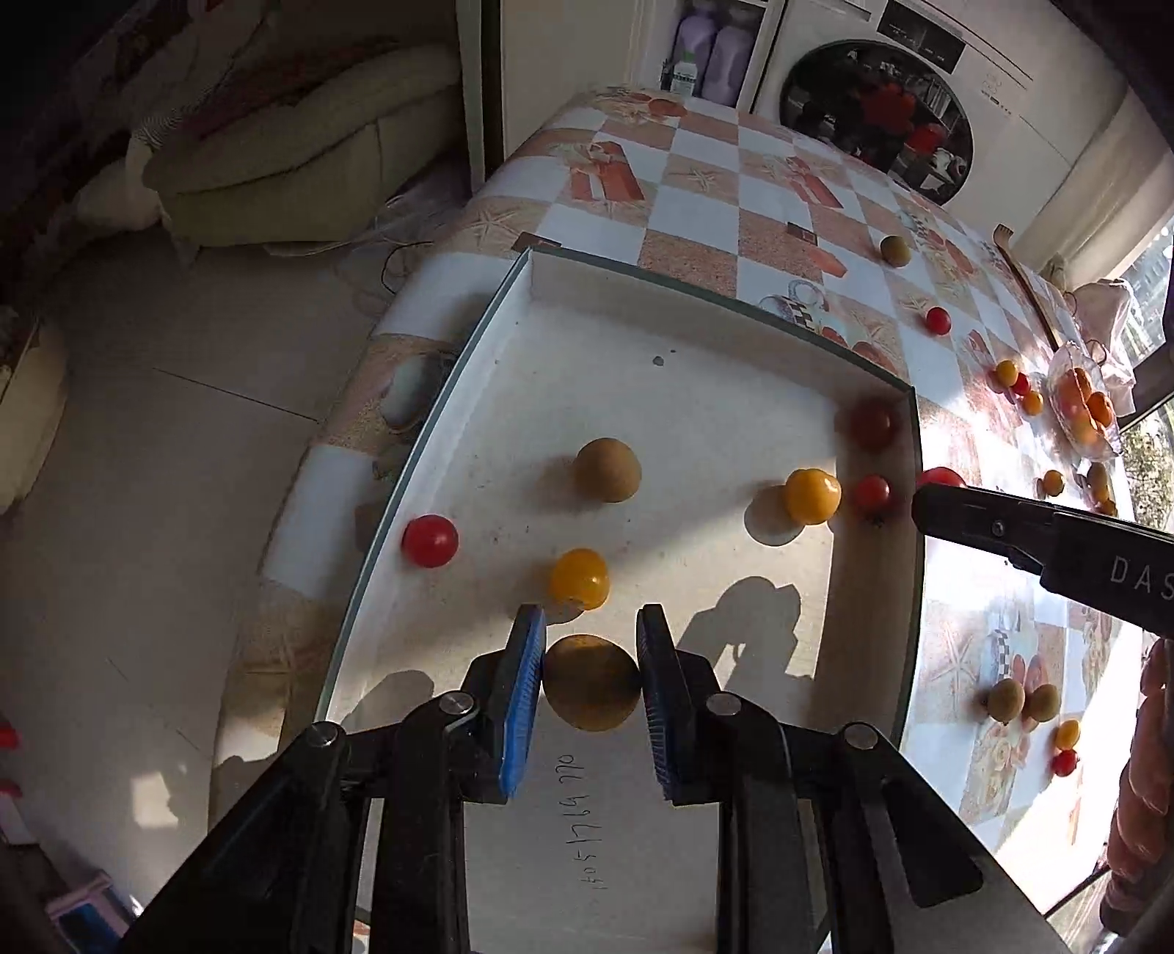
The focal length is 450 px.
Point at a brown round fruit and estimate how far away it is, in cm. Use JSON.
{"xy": [609, 472], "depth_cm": 16.6}
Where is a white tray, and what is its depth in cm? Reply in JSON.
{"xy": [723, 395], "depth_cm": 21.0}
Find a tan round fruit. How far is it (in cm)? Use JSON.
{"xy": [588, 677], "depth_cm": 10.8}
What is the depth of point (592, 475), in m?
0.167
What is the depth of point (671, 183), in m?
0.281
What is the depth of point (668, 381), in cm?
20.9
